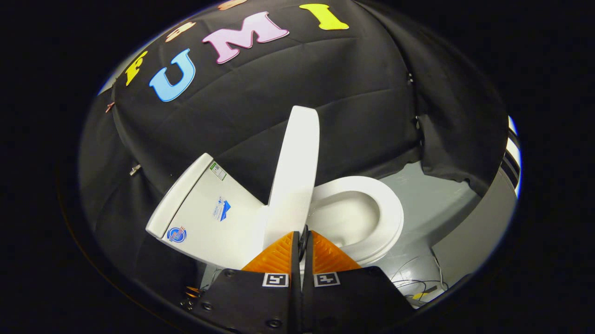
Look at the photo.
Question: Distance of the toilet seat at [388, 218] from camera < 8.6 inches?
(A) No
(B) Yes
Answer: A

Question: Can you tell how far pixel [393, 105] is from the camera?
(A) 9 inches
(B) 13 inches
(C) 19 inches
(D) 29 inches
Answer: D

Question: Length of the straight line joining the white cistern at [204, 213] and the toilet seat at [388, 218]?
(A) 38 inches
(B) 11 inches
(C) 20 inches
Answer: C

